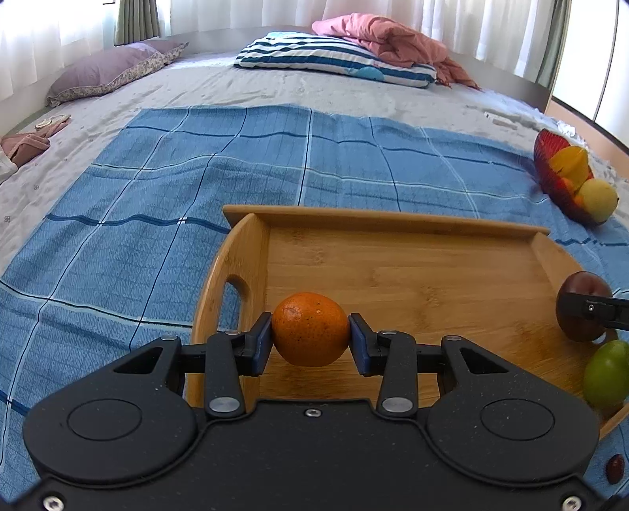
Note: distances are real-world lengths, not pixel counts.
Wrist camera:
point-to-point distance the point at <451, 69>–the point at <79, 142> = 147.2 cm.
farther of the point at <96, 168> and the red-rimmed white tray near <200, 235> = Can't see any red-rimmed white tray.
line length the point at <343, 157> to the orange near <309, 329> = 30.0 cm.
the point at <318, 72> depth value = 83.4 cm.
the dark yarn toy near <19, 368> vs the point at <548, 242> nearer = Not in the image.
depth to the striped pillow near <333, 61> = 81.7 cm.
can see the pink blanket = Yes.
